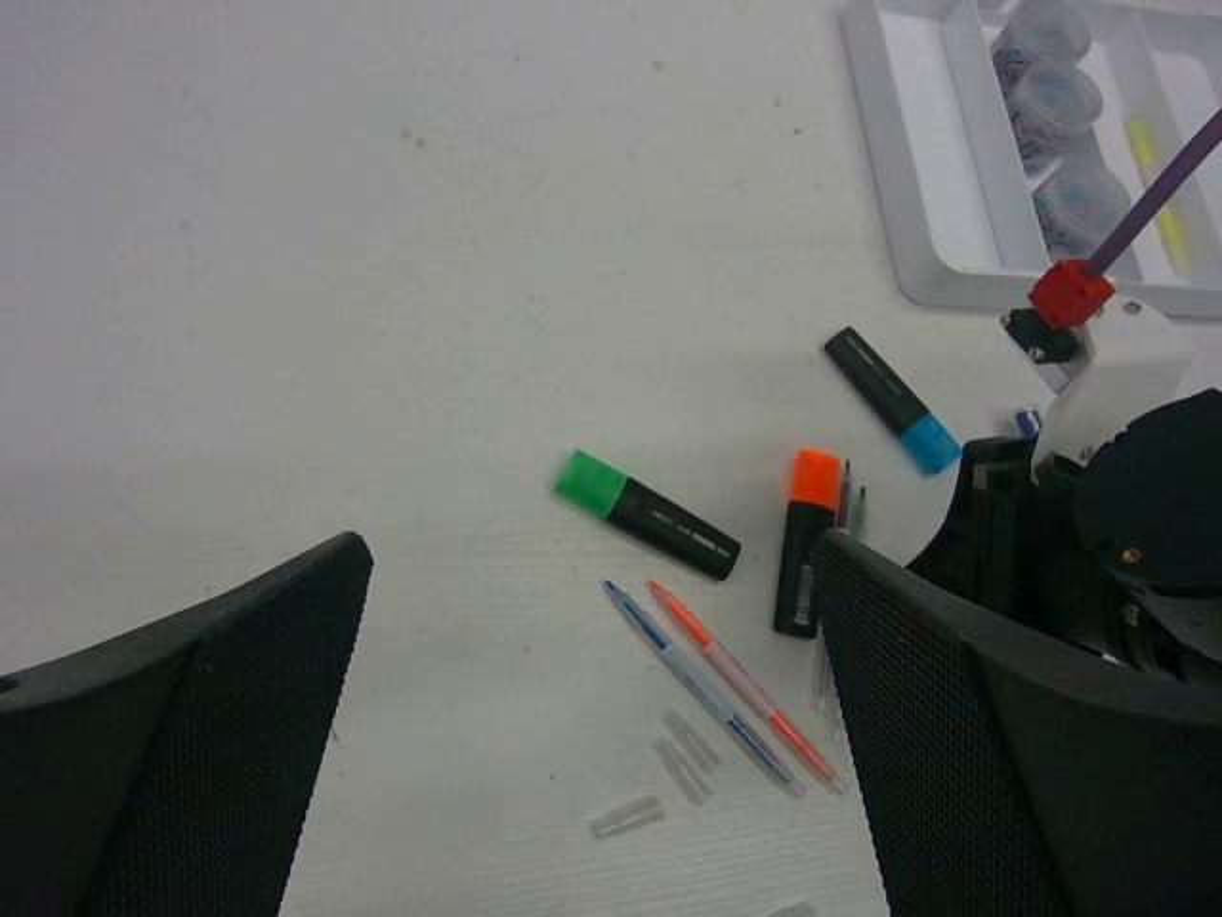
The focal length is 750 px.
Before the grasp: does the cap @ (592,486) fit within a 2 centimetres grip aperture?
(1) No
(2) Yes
1

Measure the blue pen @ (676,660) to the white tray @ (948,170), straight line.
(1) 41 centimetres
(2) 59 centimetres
1

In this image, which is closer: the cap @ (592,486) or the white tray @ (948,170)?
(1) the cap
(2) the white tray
1

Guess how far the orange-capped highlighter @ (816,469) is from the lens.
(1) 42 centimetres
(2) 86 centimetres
1

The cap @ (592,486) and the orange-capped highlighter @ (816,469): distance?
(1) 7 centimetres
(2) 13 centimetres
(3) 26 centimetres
2

